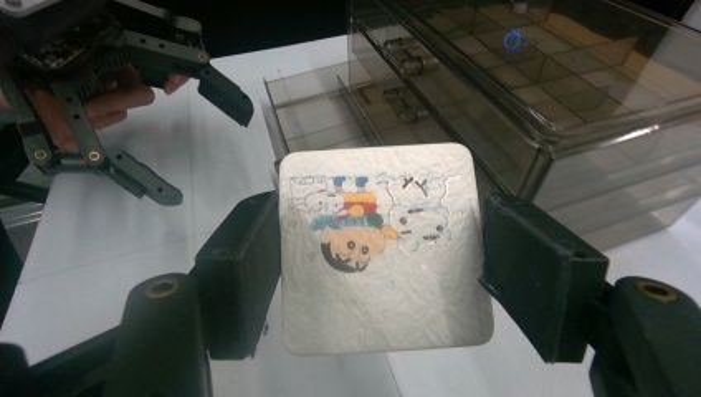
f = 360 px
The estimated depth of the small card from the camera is 0.092 meters.
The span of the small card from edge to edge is 0.051 meters.
